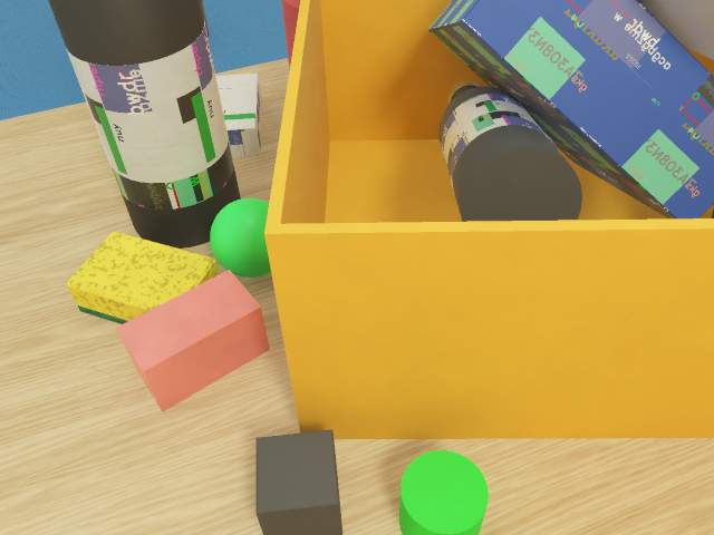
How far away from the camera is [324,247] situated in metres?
0.271

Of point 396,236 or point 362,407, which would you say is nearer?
point 396,236

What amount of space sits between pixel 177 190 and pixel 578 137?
0.270 metres

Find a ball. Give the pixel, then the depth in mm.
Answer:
(241, 237), 439 mm

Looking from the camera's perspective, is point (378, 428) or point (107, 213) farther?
point (107, 213)

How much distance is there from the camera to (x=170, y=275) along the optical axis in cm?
44.2

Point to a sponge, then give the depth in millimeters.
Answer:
(135,276), 442 millimeters

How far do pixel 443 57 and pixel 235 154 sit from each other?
0.196 metres

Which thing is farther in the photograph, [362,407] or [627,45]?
[362,407]

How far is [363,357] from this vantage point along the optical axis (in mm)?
327

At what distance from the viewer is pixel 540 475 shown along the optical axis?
0.370m

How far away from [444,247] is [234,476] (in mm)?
196

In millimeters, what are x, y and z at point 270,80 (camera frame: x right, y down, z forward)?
(-88, -191, 666)

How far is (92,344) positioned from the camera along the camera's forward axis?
44.1 centimetres

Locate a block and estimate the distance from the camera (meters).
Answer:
(195, 339), 0.386 meters

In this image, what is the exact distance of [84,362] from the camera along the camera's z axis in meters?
0.431

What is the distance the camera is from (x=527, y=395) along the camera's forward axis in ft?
1.152

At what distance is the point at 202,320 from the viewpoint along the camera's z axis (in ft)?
1.300

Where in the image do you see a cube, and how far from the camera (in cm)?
(298, 484), 32.7 cm

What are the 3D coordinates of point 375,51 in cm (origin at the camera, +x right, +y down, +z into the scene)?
(1.5, -17.3, 52.4)
